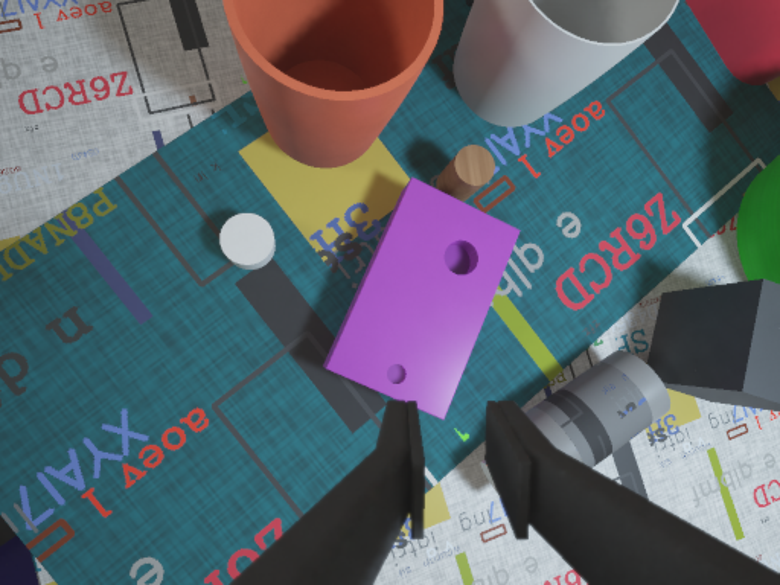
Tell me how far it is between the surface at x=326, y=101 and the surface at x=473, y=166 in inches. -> 5 inches
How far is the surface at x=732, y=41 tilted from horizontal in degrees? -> 90 deg
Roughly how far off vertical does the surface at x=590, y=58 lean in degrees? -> 1 deg
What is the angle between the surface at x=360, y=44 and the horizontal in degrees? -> 84 deg
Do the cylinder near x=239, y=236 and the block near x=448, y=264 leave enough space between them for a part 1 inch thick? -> yes
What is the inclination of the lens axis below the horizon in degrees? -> 79 deg
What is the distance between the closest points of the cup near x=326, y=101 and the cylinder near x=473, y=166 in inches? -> 2 inches
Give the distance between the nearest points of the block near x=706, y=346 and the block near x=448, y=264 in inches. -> 5 inches
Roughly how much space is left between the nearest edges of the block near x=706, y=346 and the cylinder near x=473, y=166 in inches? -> 6 inches
